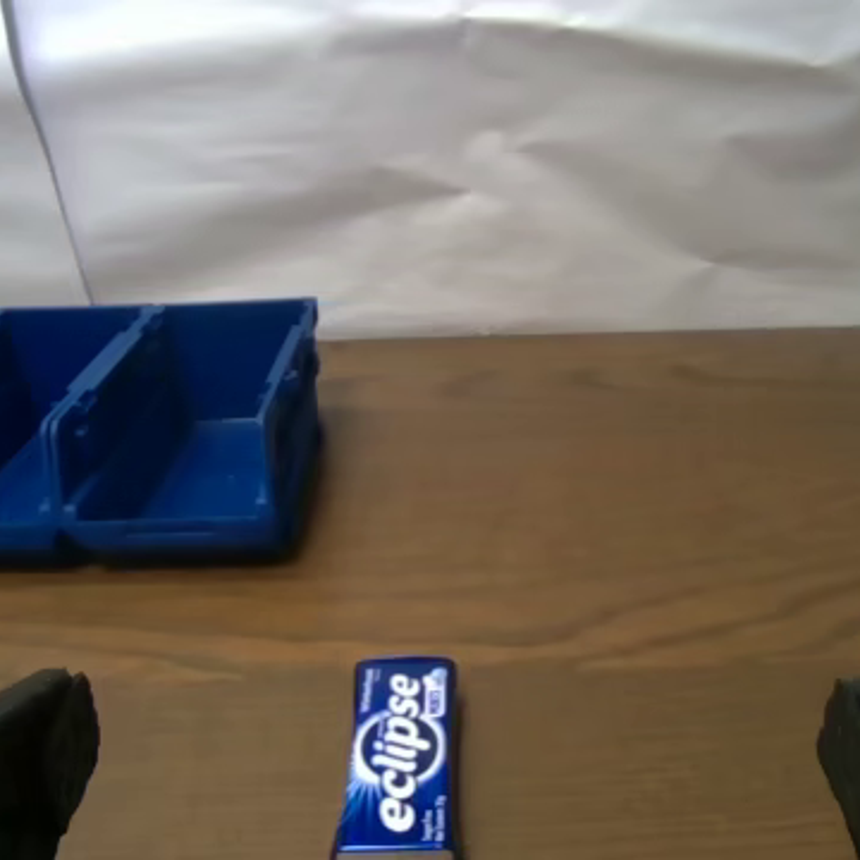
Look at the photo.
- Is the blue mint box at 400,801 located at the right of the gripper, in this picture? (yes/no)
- No.
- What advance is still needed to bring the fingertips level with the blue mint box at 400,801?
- 8.9 cm.
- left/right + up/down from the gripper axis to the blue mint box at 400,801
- 2.3 cm left, then 14.4 cm down.
